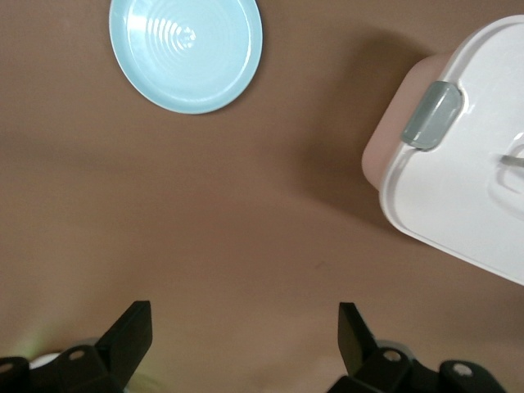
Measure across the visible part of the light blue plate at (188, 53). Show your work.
Actual size ~ 17.9 cm
Opposite edges: (116, 56), (259, 56)
Apparent size = 259 - 116 = 143 px
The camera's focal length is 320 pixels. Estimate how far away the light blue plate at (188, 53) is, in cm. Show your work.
Depth = focal length * actual size / apparent size = 320 * 17.9 / 143 = 40.1 cm
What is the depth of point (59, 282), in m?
0.516
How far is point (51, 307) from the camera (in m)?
0.531
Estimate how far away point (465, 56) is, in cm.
29.7
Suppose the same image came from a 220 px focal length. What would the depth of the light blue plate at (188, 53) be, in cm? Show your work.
Depth = focal length * actual size / apparent size = 220 * 17.9 / 143 = 27.5 cm
